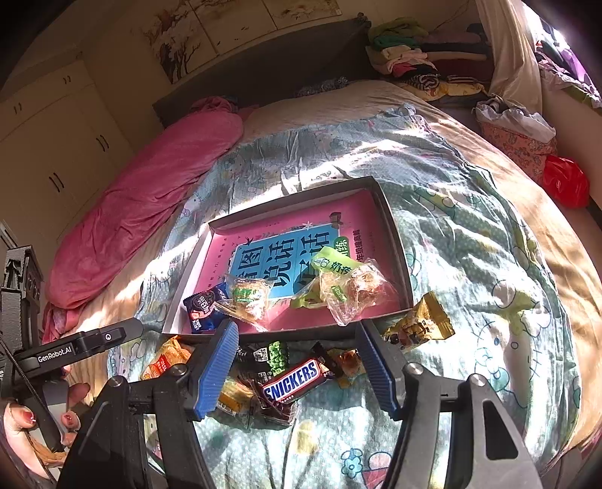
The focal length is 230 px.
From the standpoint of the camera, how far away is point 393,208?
306 mm

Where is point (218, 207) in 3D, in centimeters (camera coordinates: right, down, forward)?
(-18.6, -13.1, 50.4)

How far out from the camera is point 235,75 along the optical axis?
4.819 feet

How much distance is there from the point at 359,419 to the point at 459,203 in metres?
0.279

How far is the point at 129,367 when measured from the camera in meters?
0.280

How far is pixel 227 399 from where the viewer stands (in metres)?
0.193

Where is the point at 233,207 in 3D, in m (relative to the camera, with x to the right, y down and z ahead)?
(-0.137, -0.118, 0.467)

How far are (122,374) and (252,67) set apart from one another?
2176 millimetres

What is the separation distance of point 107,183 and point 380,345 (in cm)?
282.5

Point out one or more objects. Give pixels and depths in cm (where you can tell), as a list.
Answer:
- gold packet (425, 325): 15.2 cm
- green-wrapped snack (335, 265)
- pink blanket roll (142, 203): 59.1 cm
- orange snack pack (165, 361): 23.5 cm
- blue Oreo pack (201, 307): 27.9 cm
- green pea pack (270, 356): 20.8 cm

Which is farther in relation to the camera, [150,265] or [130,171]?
[130,171]

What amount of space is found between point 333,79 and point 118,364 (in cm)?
192.8

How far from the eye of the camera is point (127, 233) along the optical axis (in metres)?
0.557

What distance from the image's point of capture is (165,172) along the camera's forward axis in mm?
667

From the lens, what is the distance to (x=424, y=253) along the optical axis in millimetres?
241

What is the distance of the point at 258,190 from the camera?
0.489 m

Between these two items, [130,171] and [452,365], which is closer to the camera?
[452,365]

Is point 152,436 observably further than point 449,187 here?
No
